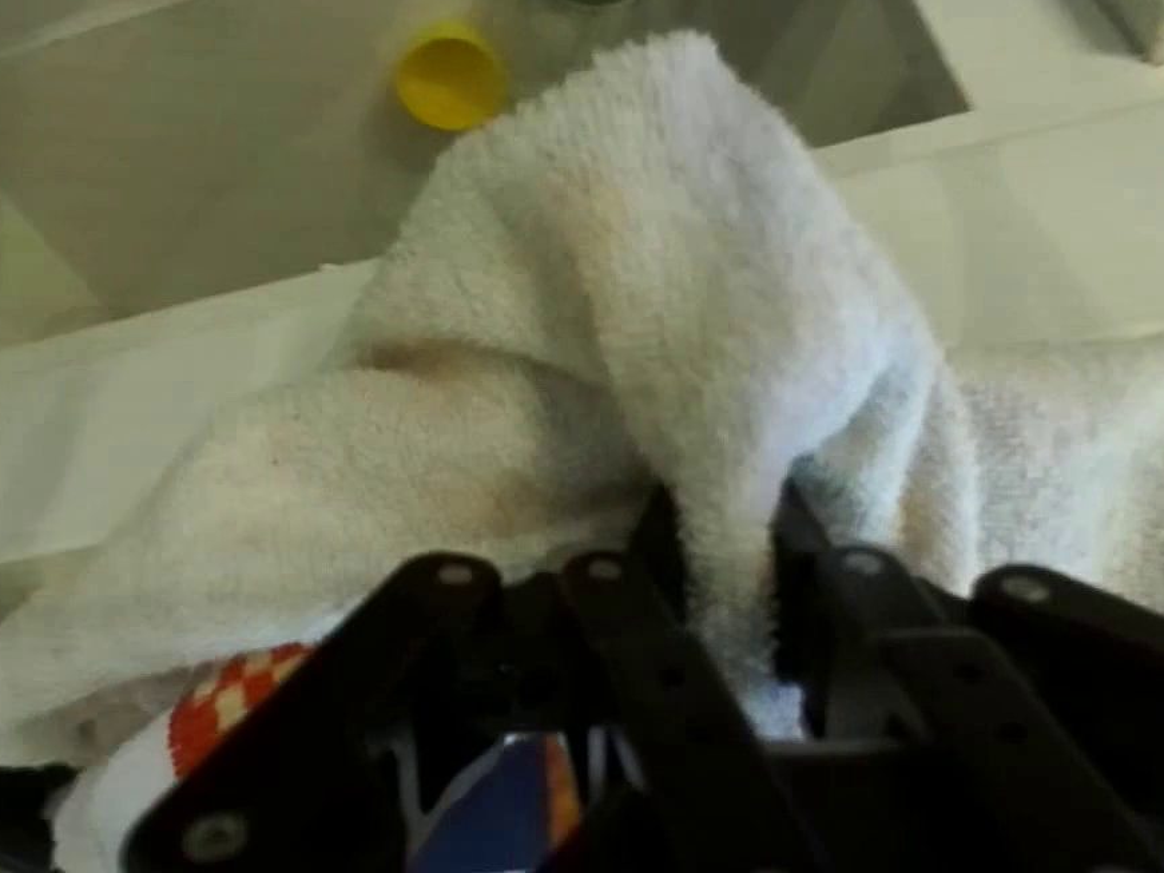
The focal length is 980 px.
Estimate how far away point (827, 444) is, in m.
0.15
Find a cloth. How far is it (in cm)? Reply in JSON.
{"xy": [639, 322], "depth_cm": 14.5}
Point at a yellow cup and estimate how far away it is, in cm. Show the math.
Pixel: (449, 75)
Endpoints: (411, 113), (490, 47)
Span in the image = √((490 − 411)² + (113 − 47)²) = 103 px
True span ≈ 5.8 cm
Distance from the camera = focal length × true span / span in the image = 980 × 5.8 / 103 = 55.2 cm
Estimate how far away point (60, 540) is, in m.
0.21
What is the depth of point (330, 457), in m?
0.16
